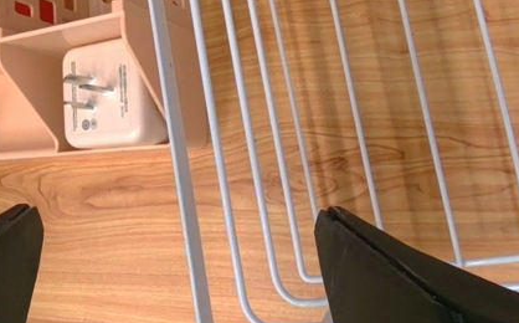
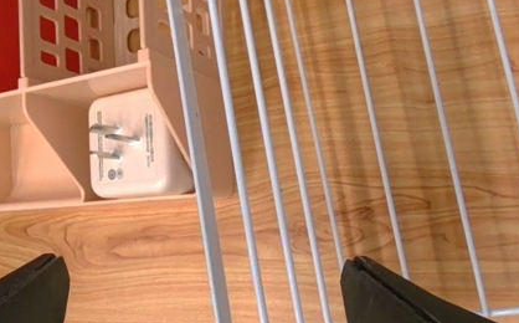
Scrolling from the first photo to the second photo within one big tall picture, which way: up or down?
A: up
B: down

A: up

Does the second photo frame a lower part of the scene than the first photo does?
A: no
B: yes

A: no

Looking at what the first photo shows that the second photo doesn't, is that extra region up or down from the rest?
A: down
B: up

A: down

